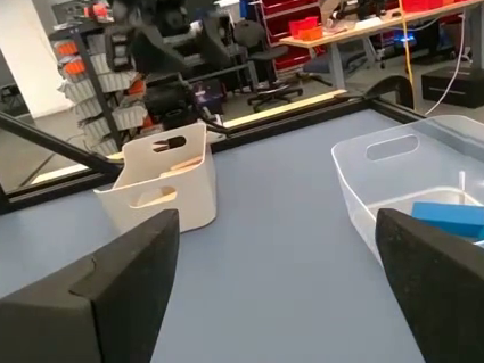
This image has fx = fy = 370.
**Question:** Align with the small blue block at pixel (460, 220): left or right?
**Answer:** right

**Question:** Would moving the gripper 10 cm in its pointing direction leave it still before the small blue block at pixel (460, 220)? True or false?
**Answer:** true

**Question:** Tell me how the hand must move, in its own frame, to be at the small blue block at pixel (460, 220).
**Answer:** right 18.2 cm, down 10.7 cm and forward 18.6 cm

